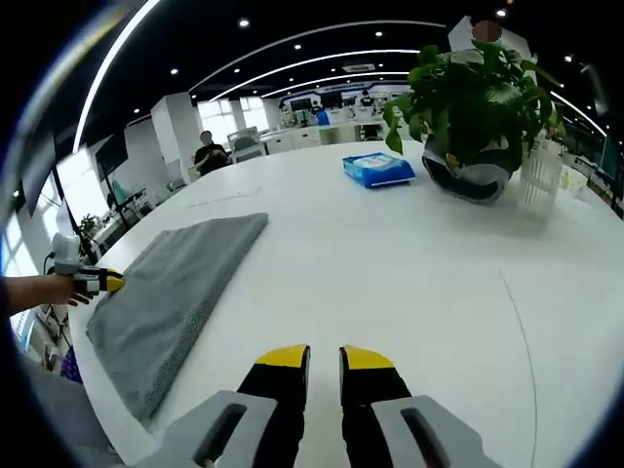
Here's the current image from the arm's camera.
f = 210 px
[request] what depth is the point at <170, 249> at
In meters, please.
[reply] 0.339 meters
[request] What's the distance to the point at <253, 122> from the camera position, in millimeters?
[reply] 4998 millimeters
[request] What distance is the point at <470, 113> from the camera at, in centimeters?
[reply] 17.7 centimeters
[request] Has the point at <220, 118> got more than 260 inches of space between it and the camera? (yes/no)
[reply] no
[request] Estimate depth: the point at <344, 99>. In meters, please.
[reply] 4.534 meters
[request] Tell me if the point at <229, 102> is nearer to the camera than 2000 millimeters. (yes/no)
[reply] no
